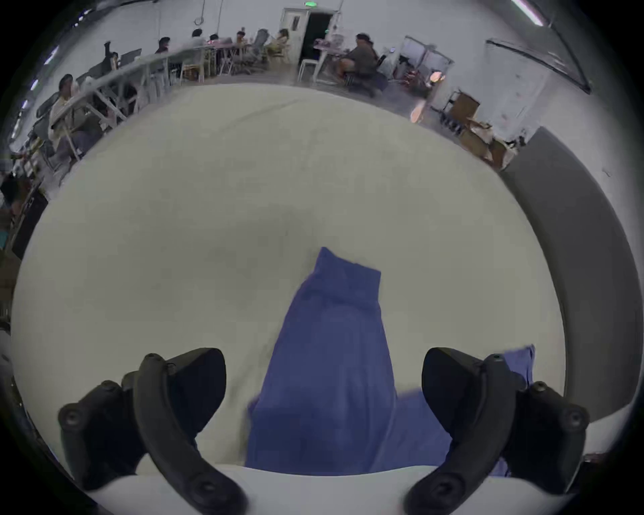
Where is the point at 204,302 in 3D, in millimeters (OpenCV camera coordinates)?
(-122, 46, 170)

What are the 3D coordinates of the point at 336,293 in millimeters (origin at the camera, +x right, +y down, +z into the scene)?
(16, 39, 208)

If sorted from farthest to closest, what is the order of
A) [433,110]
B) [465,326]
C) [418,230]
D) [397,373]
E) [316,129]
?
[433,110], [316,129], [418,230], [465,326], [397,373]

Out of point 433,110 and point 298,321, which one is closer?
point 298,321

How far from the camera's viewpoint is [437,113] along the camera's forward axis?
4132mm

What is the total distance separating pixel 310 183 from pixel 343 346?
0.236 meters

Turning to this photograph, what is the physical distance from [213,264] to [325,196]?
18.2cm

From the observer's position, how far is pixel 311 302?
0.197m

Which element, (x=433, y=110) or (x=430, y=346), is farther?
(x=433, y=110)

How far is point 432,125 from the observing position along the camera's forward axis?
2931 mm

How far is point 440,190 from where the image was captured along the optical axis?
383mm

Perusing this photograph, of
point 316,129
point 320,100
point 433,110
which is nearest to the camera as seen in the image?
point 316,129

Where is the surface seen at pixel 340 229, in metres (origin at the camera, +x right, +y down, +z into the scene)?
(0.025, -0.038, 0.253)

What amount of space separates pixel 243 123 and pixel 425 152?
534mm

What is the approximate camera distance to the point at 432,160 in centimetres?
47.4

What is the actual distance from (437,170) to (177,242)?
1.982 ft

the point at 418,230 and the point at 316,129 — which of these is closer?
the point at 418,230

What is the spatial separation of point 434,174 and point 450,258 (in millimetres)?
272

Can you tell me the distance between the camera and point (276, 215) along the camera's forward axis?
24.3 cm

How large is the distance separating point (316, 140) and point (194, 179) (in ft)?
0.848

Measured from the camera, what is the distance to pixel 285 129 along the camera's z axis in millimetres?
368

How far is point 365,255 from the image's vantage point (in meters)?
0.241

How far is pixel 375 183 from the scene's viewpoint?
32.6 cm
